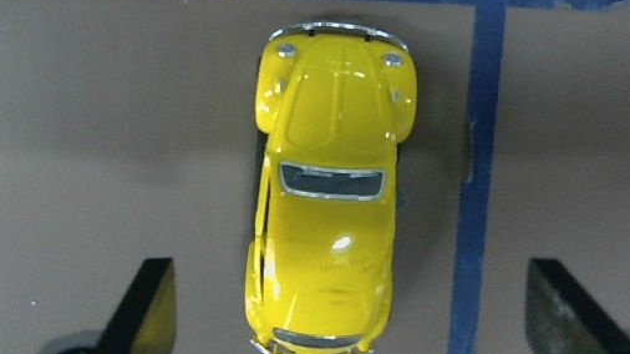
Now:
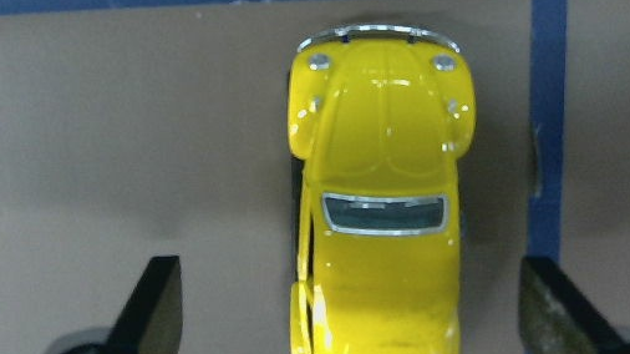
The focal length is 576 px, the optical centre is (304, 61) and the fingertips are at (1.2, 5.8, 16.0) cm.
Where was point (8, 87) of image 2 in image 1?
[10, 51]
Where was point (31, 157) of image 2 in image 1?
[28, 115]
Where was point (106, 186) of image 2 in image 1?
[93, 143]
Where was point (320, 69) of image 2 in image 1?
[287, 56]
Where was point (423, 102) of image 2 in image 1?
[372, 92]
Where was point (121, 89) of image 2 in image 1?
[114, 61]
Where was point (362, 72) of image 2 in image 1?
[322, 62]
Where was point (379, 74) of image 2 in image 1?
[336, 65]
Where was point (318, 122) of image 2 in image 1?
[281, 101]
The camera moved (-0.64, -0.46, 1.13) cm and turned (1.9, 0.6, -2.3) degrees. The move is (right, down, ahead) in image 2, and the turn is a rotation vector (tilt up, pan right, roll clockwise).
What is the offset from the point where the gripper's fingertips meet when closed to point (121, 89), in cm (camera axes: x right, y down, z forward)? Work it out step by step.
In image 1: (114, 61)
Lens distortion: small
With the camera's turn undone = (114, 61) rotated by (-1.9, -0.6, 2.3) degrees = (107, 72)
Shift in y = 72 - 89 = -17 px
Pixels from centre = 72 - 61 = 11 px
Depth = (focal length × move down - pixels from centre × move ahead) / shift = (576 × (-0.46) - 11 × 1.13) / (-17) = (-264.96 - 12.43) / (-17) = -277.39 / (-17) = 16.3 cm
Right of the camera = (x - centre x) × depth / focal length = (121 - 304) × 16.3 / 576 = -5.2 cm
Down from the camera = (y - centre y) × depth / focal length = (89 - 61) × 16.3 / 576 = 0.8 cm
Offset = (right, down, depth) - fingertips = (-5.2, 0.8, 16.3) - (1.2, 5.8, 16.0) = (-6.4, -5.0, 0.3) cm
Is that point where the fingertips would close? no
